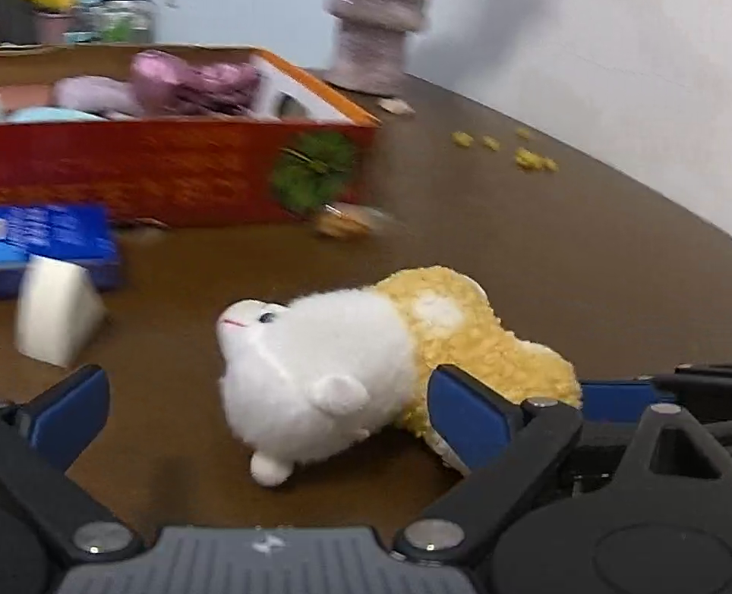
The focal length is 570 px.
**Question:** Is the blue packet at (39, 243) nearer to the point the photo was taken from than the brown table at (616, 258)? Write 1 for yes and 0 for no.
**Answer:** 1

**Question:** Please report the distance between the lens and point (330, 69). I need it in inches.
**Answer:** About 28.2 inches.

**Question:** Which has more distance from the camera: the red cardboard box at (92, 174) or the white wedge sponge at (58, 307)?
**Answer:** The red cardboard box, I'd say.

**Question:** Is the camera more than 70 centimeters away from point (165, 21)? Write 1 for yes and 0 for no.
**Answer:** 1

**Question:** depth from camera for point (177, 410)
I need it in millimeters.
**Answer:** The camera is 210 millimeters from point (177, 410).

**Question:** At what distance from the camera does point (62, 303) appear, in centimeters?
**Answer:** Point (62, 303) sits about 20.1 centimeters away.

